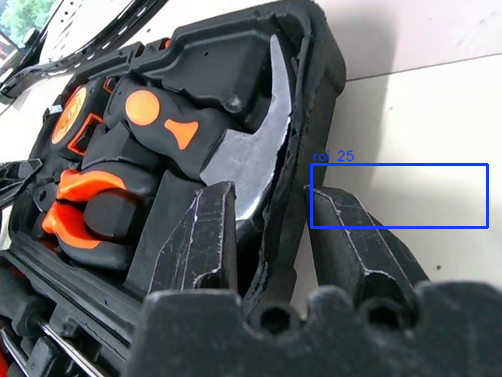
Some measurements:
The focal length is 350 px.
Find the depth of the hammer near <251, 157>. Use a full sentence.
The z-distance from the camera to the hammer near <251, 157> is 5 inches.
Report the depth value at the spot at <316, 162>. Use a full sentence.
As far as I can tell, the spot at <316, 162> is 5 inches from the camera.
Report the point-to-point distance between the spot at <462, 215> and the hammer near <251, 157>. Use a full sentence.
The direct distance between the spot at <462, 215> and the hammer near <251, 157> works out to 3 inches.
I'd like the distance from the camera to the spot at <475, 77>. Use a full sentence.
From the lens, the spot at <475, 77> is about 4 inches away.
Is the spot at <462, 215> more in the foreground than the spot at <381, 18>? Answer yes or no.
yes
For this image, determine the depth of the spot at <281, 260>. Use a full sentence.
The estimated depth of the spot at <281, 260> from the camera is 4 inches.
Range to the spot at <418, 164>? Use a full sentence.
In this image, the depth of the spot at <418, 164> is roughly 4 inches.
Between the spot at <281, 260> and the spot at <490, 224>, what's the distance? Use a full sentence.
The actual distance between the spot at <281, 260> and the spot at <490, 224> is close to 2 inches.
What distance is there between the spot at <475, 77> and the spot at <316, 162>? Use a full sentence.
Between the spot at <475, 77> and the spot at <316, 162>, the distance is 2 inches.
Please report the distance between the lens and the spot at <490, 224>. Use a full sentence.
The spot at <490, 224> is at a depth of 4 inches.
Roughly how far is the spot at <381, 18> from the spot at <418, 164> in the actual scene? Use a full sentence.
A straight line from the spot at <381, 18> to the spot at <418, 164> would be 3 inches long.
